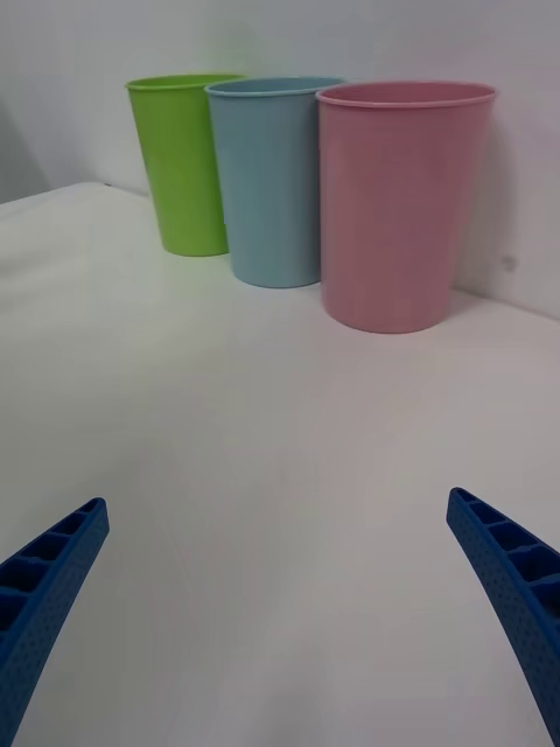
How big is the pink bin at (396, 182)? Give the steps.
Actual span ≈ 26.2 cm
Edge pixels: (406, 82), (406, 332)
Span in pixels = 332 - 82 = 250 px
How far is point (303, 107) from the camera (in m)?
0.458
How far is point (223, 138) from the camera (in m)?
0.507
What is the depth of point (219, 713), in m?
0.231
